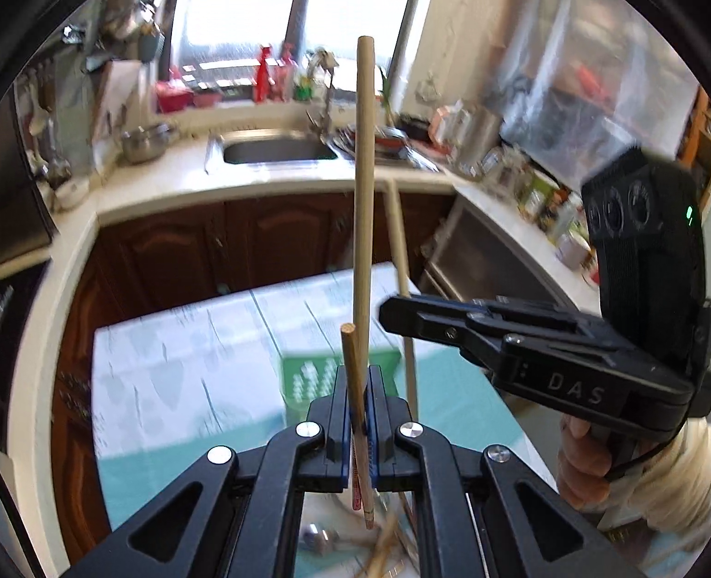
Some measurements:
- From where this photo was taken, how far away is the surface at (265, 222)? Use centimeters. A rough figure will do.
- About 70 centimeters.
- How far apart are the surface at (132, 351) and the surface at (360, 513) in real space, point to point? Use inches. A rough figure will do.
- About 17 inches.
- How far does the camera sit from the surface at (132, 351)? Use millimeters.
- About 356 millimeters.
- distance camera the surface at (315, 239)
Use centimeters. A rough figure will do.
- About 82 centimeters.
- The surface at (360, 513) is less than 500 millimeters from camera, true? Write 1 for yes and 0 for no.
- 1
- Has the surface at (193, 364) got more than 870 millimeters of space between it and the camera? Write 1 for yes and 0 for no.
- 0
